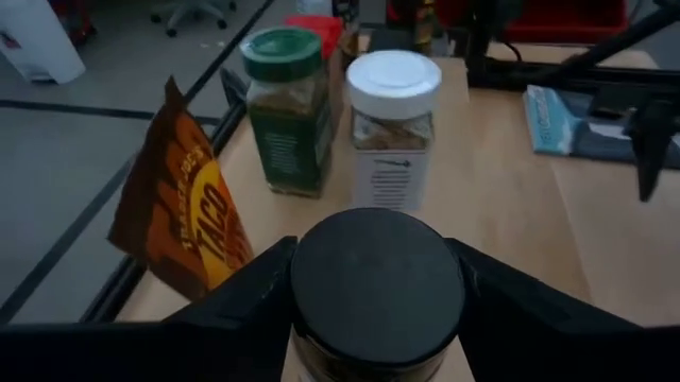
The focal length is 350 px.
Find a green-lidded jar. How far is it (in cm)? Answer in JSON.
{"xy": [289, 107], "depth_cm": 19.5}
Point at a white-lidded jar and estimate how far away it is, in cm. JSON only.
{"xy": [393, 75], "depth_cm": 16.0}
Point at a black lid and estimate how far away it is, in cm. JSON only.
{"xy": [376, 277], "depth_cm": 8.5}
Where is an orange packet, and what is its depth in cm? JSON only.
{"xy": [175, 228], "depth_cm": 12.0}
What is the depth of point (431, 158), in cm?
27.7
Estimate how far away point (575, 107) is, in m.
0.543
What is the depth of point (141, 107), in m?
2.051
